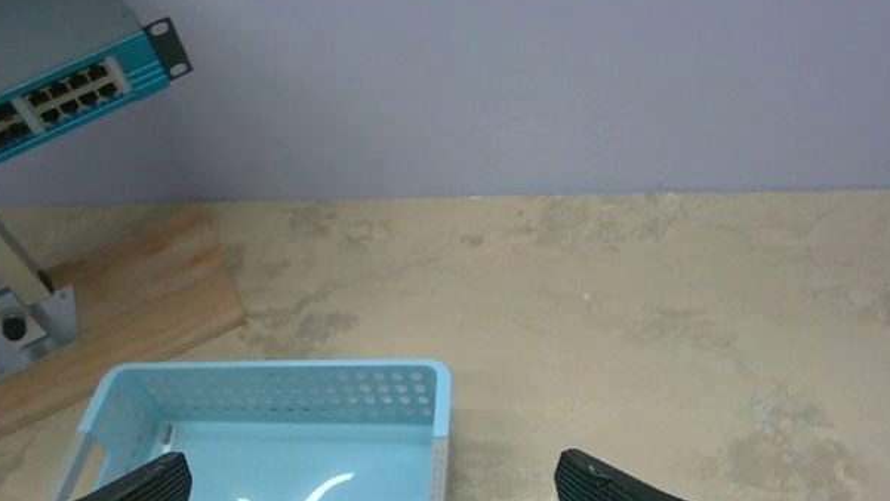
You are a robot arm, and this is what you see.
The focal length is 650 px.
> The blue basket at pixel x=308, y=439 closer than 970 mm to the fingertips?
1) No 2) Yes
2) Yes
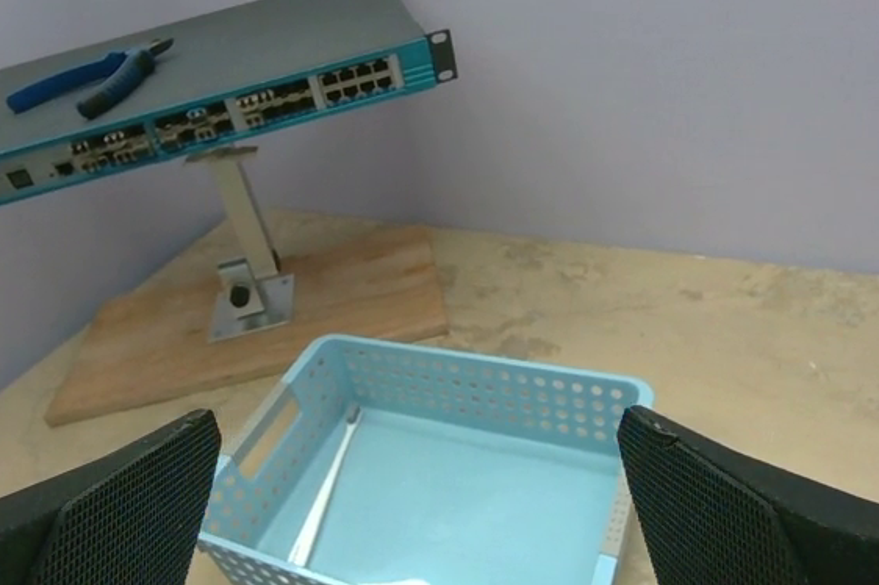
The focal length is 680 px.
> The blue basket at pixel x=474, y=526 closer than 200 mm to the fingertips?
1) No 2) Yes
1) No
